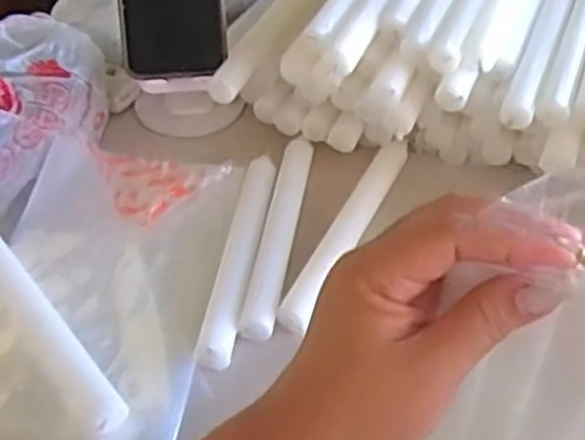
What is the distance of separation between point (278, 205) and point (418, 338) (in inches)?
12.75

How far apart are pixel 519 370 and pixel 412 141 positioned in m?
0.350

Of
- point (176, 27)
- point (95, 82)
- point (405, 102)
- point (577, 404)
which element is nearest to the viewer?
point (577, 404)

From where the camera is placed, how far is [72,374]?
0.476 metres

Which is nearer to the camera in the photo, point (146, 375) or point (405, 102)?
point (146, 375)

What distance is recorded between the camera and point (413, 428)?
0.903ft

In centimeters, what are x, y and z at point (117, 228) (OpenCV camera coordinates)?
(-12.7, 0.6, 56.2)

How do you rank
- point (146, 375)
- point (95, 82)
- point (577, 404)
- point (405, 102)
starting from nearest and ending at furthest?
point (577, 404)
point (146, 375)
point (405, 102)
point (95, 82)

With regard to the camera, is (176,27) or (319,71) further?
(176,27)

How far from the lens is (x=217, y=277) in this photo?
532 mm

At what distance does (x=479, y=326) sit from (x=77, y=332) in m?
0.310

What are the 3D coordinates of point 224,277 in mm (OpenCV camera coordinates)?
(-46, 39, 528)

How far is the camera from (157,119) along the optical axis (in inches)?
27.54

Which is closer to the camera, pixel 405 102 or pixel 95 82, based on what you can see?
pixel 405 102

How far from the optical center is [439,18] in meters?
0.575

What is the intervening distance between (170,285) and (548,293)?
318mm

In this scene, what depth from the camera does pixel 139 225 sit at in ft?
1.855

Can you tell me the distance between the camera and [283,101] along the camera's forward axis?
0.637 metres

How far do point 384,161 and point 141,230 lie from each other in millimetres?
199

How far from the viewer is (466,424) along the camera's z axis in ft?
1.180

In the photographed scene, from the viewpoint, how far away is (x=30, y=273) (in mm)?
534

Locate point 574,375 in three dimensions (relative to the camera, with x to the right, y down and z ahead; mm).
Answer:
(112, 62, 308)

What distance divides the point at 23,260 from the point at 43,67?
169 mm
